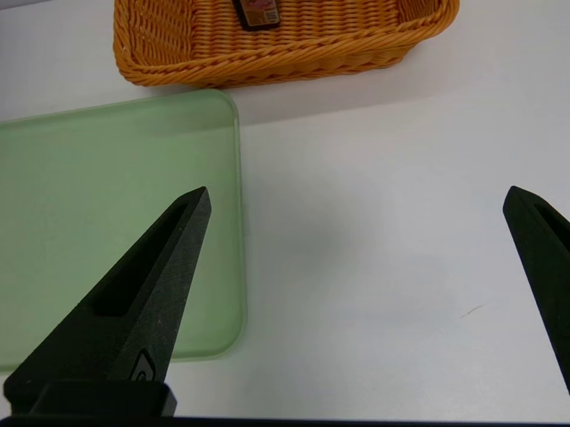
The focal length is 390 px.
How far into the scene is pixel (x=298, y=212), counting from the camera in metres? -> 0.373m
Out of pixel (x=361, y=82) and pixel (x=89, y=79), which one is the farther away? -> pixel (x=89, y=79)
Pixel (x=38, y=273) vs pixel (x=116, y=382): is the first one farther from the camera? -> yes
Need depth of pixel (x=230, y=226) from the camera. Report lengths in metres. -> 0.384m
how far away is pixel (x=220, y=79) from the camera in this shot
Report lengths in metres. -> 0.395m
